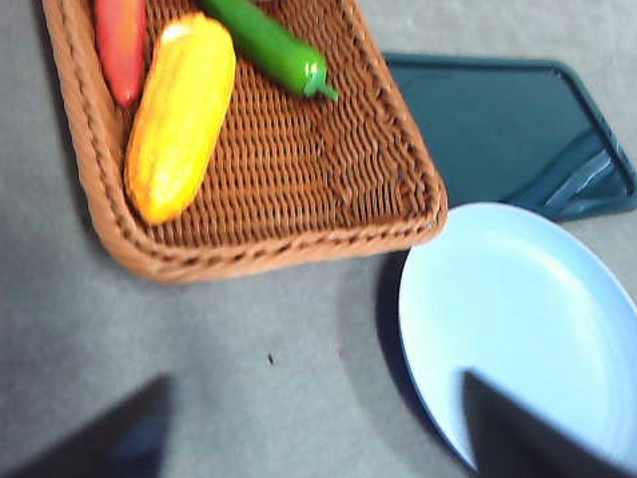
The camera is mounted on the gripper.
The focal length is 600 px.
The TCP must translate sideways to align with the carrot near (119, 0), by 11.5 centimeters left.
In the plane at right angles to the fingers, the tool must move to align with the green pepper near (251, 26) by 4.5 centimeters left and 6.4 centimeters up.
